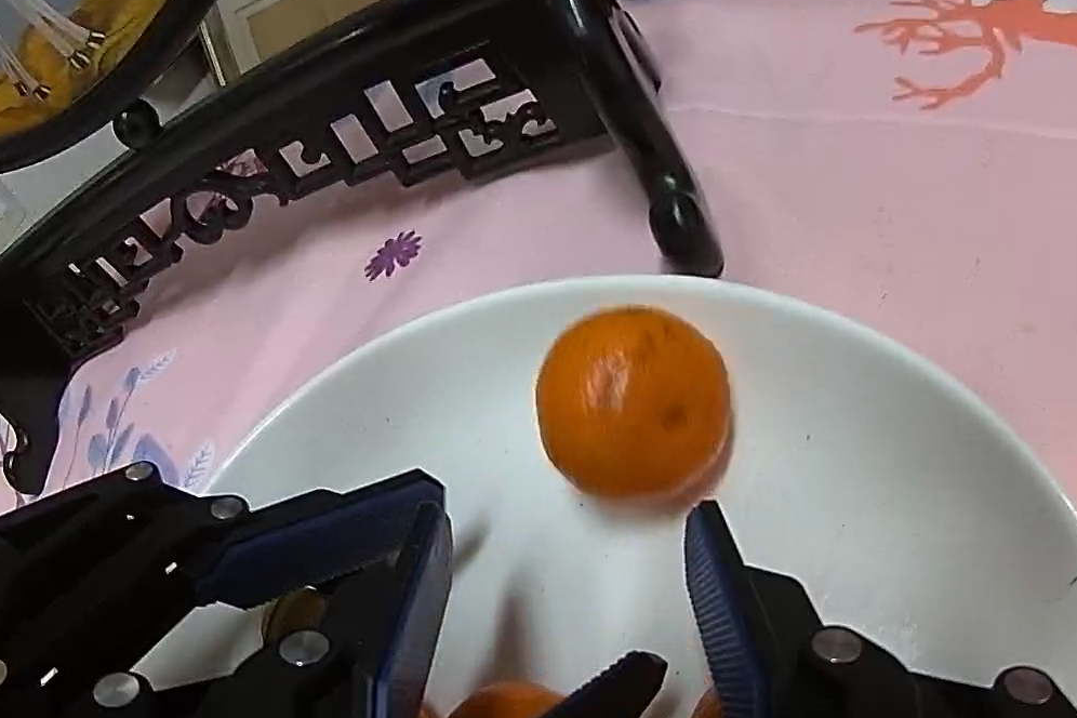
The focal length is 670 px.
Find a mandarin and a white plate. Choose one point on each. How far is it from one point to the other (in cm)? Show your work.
Mandarin: pixel (634, 404), depth ≈ 14.3 cm
White plate: pixel (874, 483), depth ≈ 13.4 cm
Offset in the image plane ≈ 5.6 cm
Depth offset = 14.3 - 13.4 = 0.9 cm
Straight-line distance = √(offset in the image plane² + depth offset²) = √(5.6² + 0.9²) = 5.7 cm
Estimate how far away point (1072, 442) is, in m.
0.13
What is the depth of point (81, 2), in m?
0.17
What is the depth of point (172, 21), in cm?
18.8
